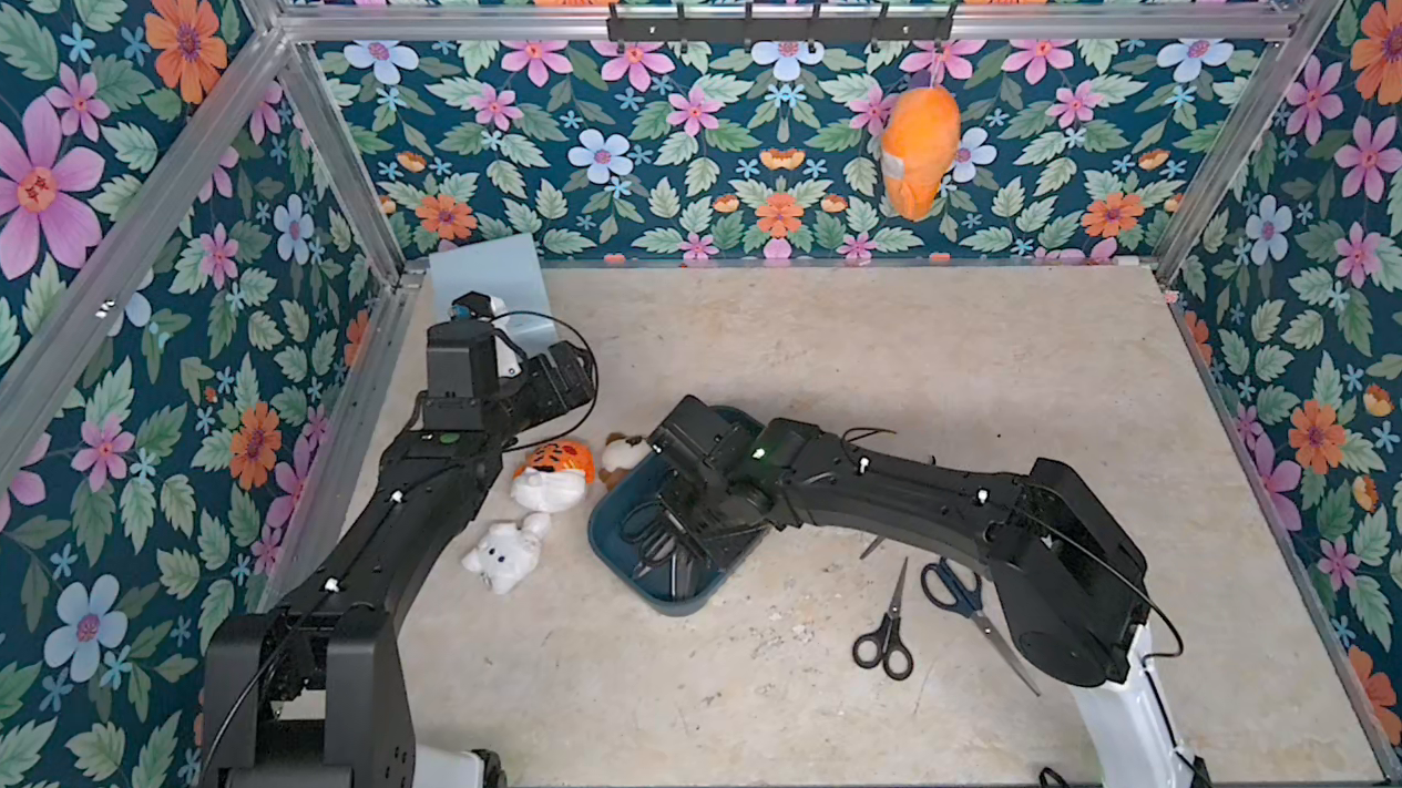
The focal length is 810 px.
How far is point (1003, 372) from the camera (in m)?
1.116
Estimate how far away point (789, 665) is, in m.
0.860
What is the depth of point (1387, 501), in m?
0.863
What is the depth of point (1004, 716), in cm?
82.7
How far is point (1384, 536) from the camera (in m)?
0.865
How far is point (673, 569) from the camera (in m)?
0.908
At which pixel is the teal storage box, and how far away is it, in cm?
(623, 498), 91.9 cm
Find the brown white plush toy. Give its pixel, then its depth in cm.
(623, 454), 98.9 cm
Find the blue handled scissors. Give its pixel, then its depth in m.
(957, 583), 0.908 m
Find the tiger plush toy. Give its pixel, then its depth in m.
(556, 476), 0.940 m
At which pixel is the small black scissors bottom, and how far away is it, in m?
(887, 647), 0.866 m
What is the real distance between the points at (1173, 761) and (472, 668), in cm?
66.4
